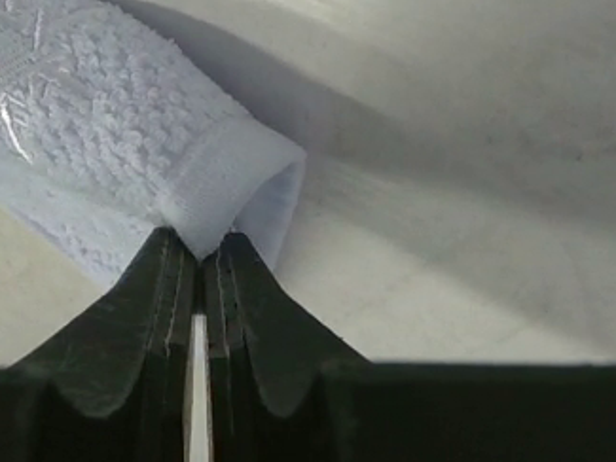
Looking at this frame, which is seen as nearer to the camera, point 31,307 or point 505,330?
point 505,330

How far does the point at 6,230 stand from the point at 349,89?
0.577ft

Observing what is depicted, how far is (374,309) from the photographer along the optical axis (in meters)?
0.194

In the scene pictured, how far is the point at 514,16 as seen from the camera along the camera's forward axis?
0.382 feet

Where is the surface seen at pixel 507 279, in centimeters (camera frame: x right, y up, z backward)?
(4.0, -0.9, -16.3)

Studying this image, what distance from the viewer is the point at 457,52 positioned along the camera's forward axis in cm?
12.6

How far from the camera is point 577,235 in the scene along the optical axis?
0.479 feet

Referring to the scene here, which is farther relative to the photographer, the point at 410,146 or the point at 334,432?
the point at 410,146

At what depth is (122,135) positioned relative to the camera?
0.141 metres

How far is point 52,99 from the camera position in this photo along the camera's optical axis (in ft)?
0.478

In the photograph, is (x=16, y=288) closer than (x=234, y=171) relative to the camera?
No

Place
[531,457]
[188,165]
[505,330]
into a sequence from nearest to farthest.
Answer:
[531,457] < [188,165] < [505,330]

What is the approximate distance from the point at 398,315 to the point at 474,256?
0.035 meters

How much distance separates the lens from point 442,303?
18.0cm

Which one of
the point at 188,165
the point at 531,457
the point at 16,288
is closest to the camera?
the point at 531,457

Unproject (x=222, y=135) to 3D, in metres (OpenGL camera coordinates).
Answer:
(-0.016, 0.018, -0.140)

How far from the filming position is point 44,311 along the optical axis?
0.310 metres

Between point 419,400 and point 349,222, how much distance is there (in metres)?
0.139

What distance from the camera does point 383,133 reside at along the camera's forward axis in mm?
147

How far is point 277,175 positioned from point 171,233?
2.5cm

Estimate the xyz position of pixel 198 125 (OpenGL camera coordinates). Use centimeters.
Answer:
(-2.1, 2.0, -14.0)

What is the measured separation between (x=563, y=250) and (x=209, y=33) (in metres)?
0.080

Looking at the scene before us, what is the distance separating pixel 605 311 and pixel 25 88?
125mm
